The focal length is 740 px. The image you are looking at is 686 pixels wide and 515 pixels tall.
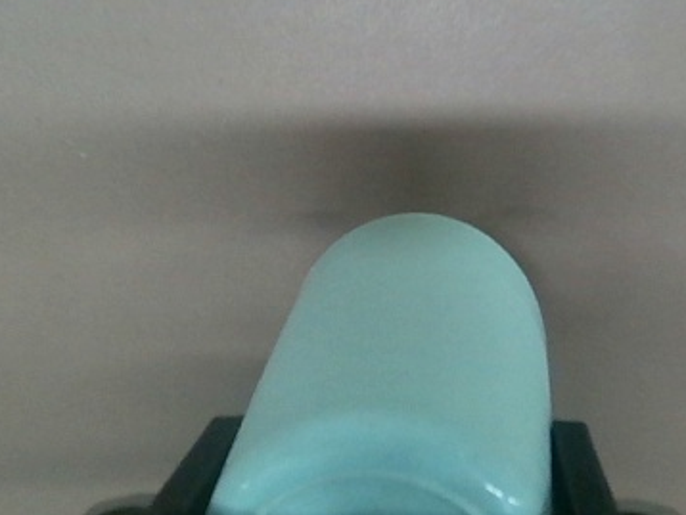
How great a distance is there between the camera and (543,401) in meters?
0.148

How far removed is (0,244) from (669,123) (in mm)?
196

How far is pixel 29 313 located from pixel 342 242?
103 mm

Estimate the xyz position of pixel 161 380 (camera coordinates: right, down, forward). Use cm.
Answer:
(-5.4, 3.6, 23.9)

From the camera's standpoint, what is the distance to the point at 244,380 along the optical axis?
0.235 m

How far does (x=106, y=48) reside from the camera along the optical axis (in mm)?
212

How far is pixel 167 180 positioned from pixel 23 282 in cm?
5.5

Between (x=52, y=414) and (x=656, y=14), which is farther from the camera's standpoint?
(x=52, y=414)

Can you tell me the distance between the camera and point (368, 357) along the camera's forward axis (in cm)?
13.7

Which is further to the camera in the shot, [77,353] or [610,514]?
[77,353]

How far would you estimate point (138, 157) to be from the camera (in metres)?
0.219

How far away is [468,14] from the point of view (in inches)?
7.60

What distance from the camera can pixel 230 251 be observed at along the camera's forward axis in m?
0.223

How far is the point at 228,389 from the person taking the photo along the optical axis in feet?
0.775

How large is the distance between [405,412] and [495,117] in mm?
105

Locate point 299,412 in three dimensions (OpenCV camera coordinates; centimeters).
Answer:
(-0.7, 2.5, 12.8)

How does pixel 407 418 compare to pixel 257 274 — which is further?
pixel 257 274

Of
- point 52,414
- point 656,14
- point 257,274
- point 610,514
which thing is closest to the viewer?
point 610,514

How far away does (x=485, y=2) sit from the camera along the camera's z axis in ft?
0.628

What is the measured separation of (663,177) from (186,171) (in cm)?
13.5

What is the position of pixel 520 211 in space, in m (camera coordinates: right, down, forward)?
(0.050, -0.013, 0.206)

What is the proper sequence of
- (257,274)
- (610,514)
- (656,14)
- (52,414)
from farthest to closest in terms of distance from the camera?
(52,414), (257,274), (656,14), (610,514)

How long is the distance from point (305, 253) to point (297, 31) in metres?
0.063
